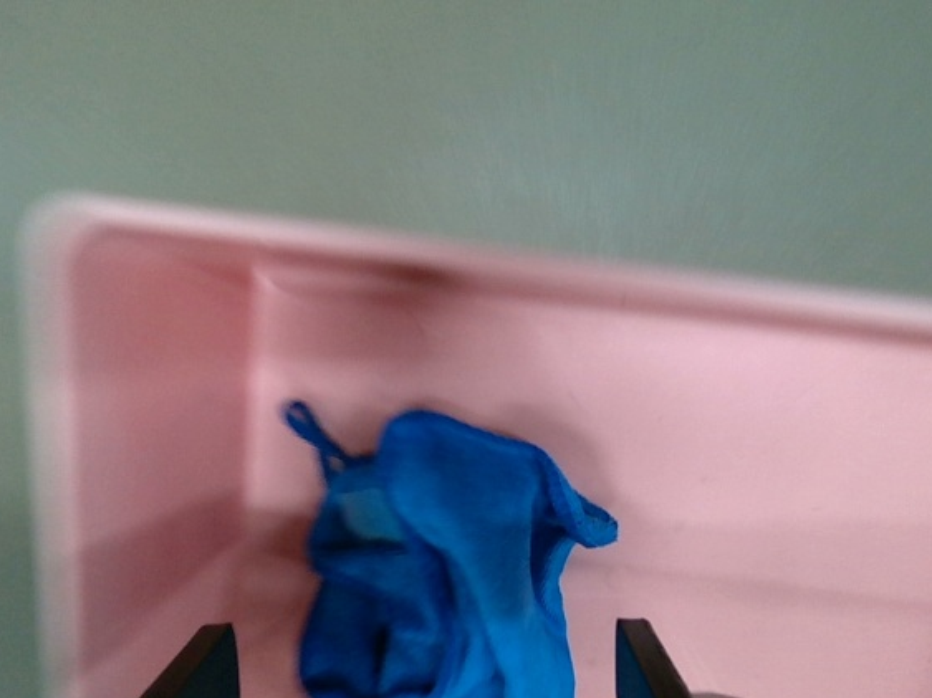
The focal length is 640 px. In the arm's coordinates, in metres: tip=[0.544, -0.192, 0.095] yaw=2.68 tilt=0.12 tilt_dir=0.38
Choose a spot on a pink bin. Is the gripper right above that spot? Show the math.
Pink bin: at (783, 442)
Going straight down, the gripper lands at: (445, 553)
Gap right in the image ≈ 0.124 m
Gap up in the image ≈ 0.025 m
Image right, in the arm's axes = (cos(yaw), sin(yaw)) = (cos(2.68), sin(2.68)) = (-0.895, 0.445)
Image up, in the arm's axes = (-sin(yaw), cos(yaw)) = (-0.445, -0.895)
Move = gap right · image right + gap up · image up = 0.124 · (-0.895, 0.445) + 0.025 · (-0.445, -0.895) = (-0.122, 0.033) m
New position = tip + move = (0.544, -0.192) + (-0.122, 0.033) = (0.422, -0.159) m
Length of the move = √((-0.122)² + 0.033²) = 0.126 m
Lined up (within 0.02 m)? 0.126 ≥ 0.02, so no
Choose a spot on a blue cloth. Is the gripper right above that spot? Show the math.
Blue cloth: at (434, 649)
Going straight down, the gripper lands at: (445, 553)
Gap right in the image ≈ -0.006 m
Gap up in the image ≈ -0.043 m
Image right, in the arm's axes = (cos(yaw), sin(yaw)) = (cos(2.68), sin(2.68)) = (-0.895, 0.445)
Image up, in the arm's axes = (-sin(yaw), cos(yaw)) = (-0.445, -0.895)
Move = gap right · image right + gap up · image up = -0.006 · (-0.895, 0.445) + (-0.043) · (-0.445, -0.895) = (0.025, 0.036) m
New position = tip + move = (0.544, -0.192) + (0.025, 0.036) = (0.569, -0.156) m
Length of the move = √(0.025² + 0.036²) = 0.044 m
Lined up (within 0.02 m)? 0.044 ≥ 0.02, so no
